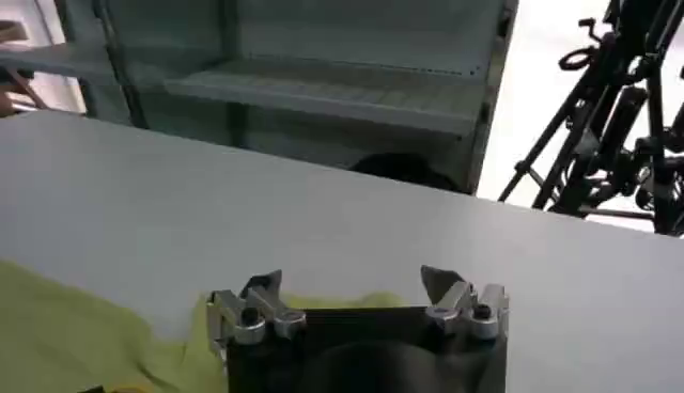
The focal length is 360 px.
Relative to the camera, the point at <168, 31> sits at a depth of 1.037 m.
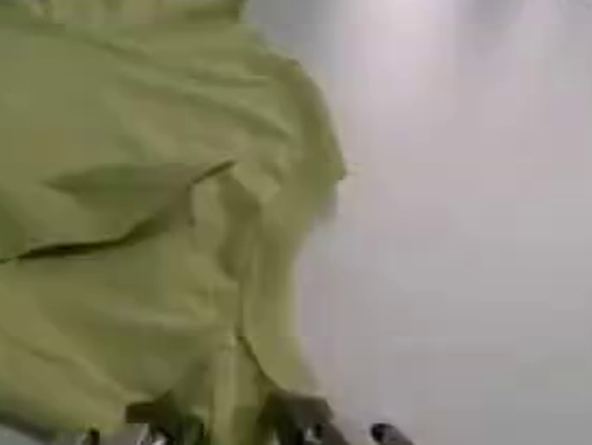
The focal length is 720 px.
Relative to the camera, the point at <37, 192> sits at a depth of 0.295 m.
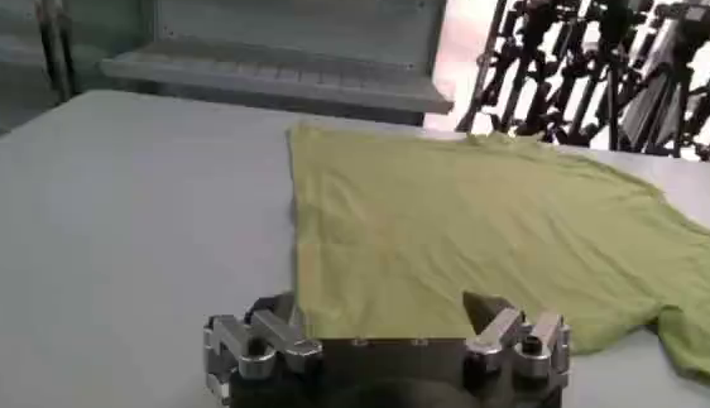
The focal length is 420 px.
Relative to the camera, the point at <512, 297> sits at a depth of 0.340 m.
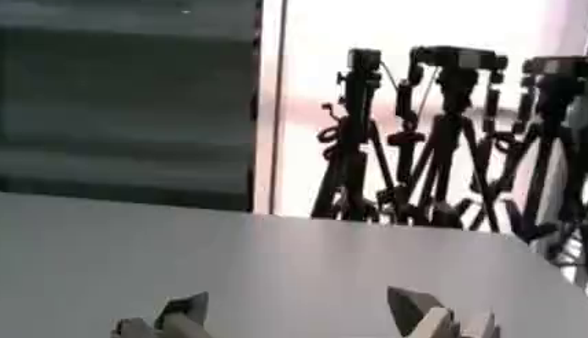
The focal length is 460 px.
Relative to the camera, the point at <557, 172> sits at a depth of 1.227 m.
